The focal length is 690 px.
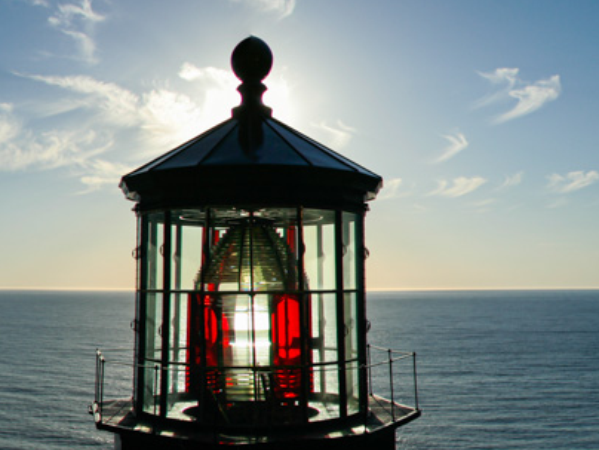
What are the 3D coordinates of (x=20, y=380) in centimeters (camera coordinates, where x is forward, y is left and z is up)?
(5663, 2372, -1319)

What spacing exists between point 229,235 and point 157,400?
71.2 inches

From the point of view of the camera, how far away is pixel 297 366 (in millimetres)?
6294

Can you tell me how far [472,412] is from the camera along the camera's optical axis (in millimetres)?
45391

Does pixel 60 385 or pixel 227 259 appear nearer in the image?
pixel 227 259

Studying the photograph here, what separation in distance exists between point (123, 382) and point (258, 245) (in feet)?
183

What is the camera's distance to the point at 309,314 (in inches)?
265

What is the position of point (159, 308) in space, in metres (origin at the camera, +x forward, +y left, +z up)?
(6.86, 1.42, -0.84)

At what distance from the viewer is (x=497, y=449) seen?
36.4m

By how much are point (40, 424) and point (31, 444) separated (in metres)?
4.81

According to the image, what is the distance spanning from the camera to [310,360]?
22.5ft

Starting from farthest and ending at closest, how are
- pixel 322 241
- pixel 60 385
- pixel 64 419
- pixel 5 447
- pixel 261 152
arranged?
pixel 60 385 > pixel 64 419 > pixel 5 447 > pixel 322 241 > pixel 261 152

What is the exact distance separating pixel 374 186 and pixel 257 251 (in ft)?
4.54

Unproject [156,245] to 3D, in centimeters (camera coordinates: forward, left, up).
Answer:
(700, 148, -22)

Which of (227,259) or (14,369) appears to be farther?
(14,369)

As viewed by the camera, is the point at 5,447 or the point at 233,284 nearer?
the point at 233,284

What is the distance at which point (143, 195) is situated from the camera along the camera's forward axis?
6.91 metres

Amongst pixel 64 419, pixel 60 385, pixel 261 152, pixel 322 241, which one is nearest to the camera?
pixel 261 152

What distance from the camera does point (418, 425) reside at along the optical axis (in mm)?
41439

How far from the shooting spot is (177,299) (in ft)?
22.8

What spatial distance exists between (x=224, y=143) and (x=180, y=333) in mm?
2016

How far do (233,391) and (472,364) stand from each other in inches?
2520

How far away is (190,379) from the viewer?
752 centimetres
